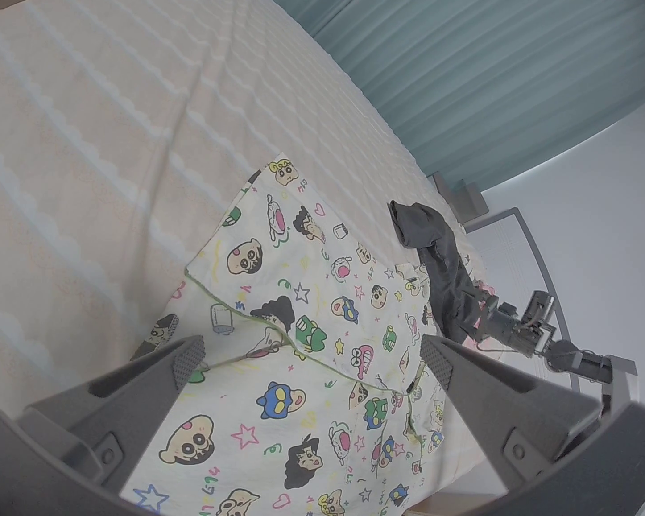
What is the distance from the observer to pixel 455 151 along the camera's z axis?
4.657 ft

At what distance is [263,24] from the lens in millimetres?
479

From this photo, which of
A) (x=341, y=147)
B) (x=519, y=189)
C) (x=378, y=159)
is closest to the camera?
(x=341, y=147)

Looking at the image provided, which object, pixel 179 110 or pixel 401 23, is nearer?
pixel 179 110

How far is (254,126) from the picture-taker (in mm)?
322

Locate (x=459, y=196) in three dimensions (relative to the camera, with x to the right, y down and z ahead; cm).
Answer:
(112.4, -47.2, 168.2)

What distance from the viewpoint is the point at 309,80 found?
0.555 m

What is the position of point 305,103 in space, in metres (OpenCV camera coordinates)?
(-0.038, -0.370, 0.479)

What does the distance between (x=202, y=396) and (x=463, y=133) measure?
1.804 metres

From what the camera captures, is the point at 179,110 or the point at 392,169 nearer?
the point at 179,110

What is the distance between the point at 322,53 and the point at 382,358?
3.735ft

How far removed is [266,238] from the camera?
27.2 centimetres

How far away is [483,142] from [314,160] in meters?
1.577

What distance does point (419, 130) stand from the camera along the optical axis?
132.5 cm

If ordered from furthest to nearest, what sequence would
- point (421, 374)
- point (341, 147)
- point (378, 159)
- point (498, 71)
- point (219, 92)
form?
point (498, 71) → point (378, 159) → point (341, 147) → point (421, 374) → point (219, 92)

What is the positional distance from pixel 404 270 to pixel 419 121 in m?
1.233

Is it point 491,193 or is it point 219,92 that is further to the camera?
point 491,193

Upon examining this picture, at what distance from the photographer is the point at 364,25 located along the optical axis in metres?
0.834

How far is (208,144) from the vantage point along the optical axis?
9.72 inches

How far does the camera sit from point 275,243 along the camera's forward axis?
0.280 meters

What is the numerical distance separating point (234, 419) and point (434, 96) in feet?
5.371

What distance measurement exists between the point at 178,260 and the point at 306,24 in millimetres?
1392

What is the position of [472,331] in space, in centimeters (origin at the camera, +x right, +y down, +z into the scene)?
(40.4, 20.9, 56.2)
